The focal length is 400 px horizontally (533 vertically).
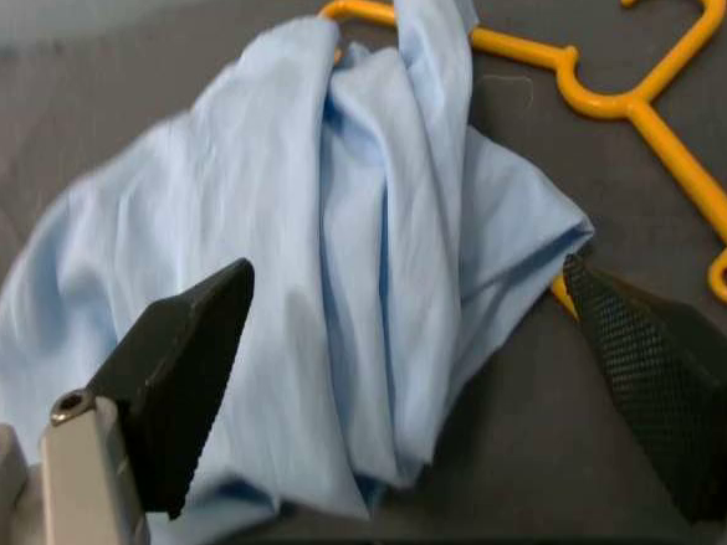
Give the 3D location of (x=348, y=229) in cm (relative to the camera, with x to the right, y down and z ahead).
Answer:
(-0.6, -1.3, 15.6)

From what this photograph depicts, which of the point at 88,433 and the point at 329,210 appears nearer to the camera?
the point at 88,433

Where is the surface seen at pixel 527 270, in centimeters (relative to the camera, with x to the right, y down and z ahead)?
(8.2, -0.1, 20.0)

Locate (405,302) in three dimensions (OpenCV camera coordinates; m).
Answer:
(0.016, 0.008, 0.153)

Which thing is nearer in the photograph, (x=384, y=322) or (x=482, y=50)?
(x=384, y=322)

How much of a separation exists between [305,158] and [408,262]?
0.177ft

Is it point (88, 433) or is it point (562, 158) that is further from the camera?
point (562, 158)

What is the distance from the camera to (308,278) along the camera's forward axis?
0.148 metres

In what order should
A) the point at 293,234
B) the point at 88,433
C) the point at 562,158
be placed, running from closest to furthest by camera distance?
the point at 88,433, the point at 293,234, the point at 562,158

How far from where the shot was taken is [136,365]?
82 millimetres

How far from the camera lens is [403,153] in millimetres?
163

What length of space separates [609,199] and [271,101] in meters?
0.187

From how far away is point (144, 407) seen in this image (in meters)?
0.075

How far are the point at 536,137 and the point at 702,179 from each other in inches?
3.49

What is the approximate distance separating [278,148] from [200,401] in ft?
0.347

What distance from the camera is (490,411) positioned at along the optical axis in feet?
0.631

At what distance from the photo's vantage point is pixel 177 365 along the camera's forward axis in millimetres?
85

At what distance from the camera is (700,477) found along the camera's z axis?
0.078 metres

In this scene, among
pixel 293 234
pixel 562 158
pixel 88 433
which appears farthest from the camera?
pixel 562 158

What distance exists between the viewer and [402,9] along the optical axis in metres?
0.223

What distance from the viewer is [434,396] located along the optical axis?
149 millimetres

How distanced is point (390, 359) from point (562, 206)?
105 mm
